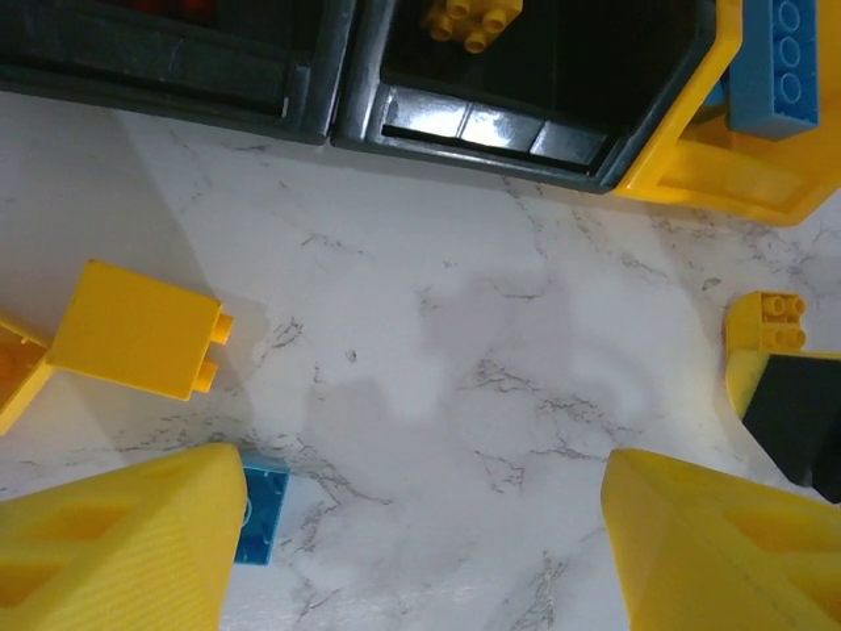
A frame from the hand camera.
Ignoring left-right and up-down, how far ahead of the fingers along the approach axis is the yellow lego at pixel (138, 330)?

5.6 centimetres.

What's the approach-axis offset to the blue lego at pixel (264, 517) from the fingertips?

4.4 centimetres.

What's the planar correction from the current tool axis to the blue lego at pixel (264, 517)?

5.2 centimetres left / 6.8 centimetres down.

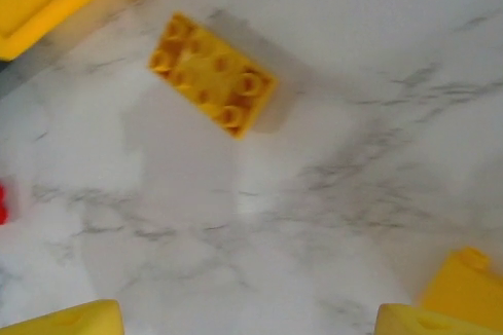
Ignoring left-right and up-down, how far ahead of the fingers along the approach axis is the long yellow brick?

11.0 centimetres.

What's the planar correction from the current tool axis to the long yellow brick?

1.7 centimetres left / 3.4 centimetres up.

